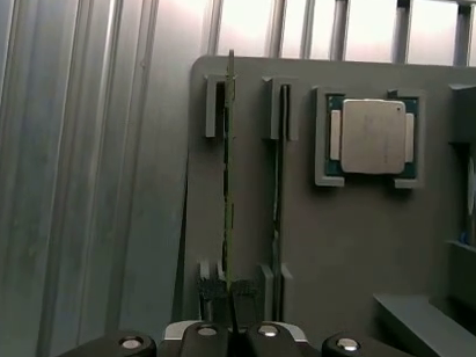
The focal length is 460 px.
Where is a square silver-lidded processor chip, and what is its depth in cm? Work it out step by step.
Position in the image: (374, 123)
Edge pixels: (373, 100), (373, 174)
Apparent size = 174 - 100 = 74 px
Real size ≈ 4.3 cm
Depth = focal length × real size / apparent size = 460 × 4.3 / 74 = 26.7 cm
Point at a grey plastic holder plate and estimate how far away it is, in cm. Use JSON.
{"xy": [366, 238], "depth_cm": 27.4}
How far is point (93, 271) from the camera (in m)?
0.28
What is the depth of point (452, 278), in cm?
27.3
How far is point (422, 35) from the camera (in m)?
0.29
